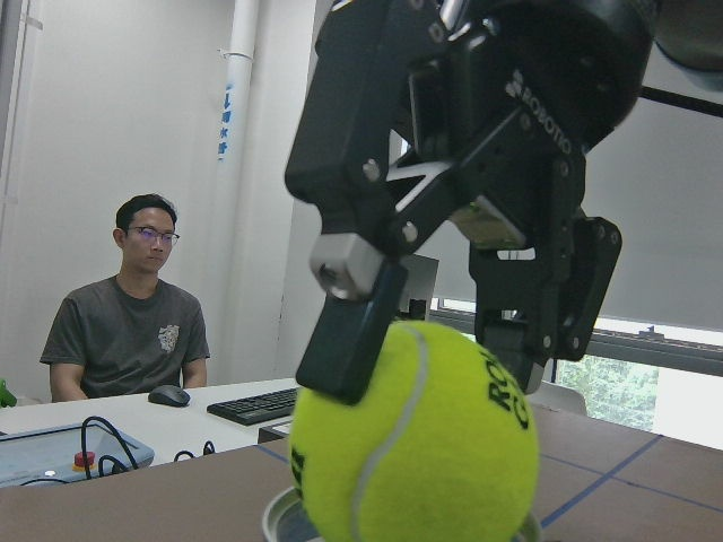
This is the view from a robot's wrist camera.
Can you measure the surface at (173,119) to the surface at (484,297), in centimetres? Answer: 266 centimetres
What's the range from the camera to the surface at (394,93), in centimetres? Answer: 13 centimetres
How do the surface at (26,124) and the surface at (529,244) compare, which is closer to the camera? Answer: The surface at (529,244)
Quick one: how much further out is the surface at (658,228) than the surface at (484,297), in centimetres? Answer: 201 centimetres
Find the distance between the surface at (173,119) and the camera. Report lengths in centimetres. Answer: 256 centimetres
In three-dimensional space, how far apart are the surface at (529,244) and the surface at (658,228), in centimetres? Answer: 236 centimetres
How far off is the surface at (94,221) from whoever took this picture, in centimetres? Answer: 232 centimetres
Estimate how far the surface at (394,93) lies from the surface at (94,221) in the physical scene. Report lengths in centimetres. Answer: 250 centimetres
